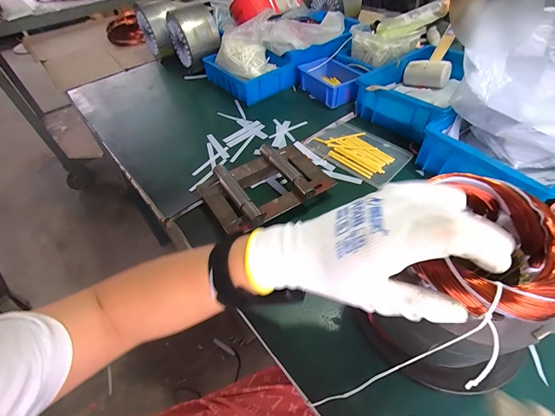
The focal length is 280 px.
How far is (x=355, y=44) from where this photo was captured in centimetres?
68.0

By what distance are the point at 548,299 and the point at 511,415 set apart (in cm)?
8.5

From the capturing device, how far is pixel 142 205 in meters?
1.599

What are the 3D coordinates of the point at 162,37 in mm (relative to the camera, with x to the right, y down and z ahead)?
(-333, -494, 822)

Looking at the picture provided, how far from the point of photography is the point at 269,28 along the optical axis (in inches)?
26.37

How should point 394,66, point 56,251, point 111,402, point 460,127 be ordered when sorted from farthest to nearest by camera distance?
1. point 56,251
2. point 111,402
3. point 394,66
4. point 460,127

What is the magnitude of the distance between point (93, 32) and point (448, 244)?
1.533 meters

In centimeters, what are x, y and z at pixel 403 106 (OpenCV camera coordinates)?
(24.1, -19.4, 54.1)

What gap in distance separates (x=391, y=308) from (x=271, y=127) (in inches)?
19.57

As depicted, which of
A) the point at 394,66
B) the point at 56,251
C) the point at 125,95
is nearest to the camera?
the point at 394,66

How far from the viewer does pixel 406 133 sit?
0.568m

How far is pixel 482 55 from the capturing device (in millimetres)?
407

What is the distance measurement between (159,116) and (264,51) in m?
0.311

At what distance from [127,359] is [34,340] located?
40.18 inches

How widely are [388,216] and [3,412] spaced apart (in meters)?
0.290

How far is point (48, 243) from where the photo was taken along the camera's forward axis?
164.2 cm

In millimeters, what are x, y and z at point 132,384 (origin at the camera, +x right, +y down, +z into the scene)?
(-514, 629, 1008)

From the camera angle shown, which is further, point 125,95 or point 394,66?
point 125,95

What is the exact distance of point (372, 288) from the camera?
0.196m

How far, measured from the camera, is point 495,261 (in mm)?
167

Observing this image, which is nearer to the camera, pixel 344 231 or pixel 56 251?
pixel 344 231

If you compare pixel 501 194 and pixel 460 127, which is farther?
pixel 460 127

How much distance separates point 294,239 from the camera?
22.6cm
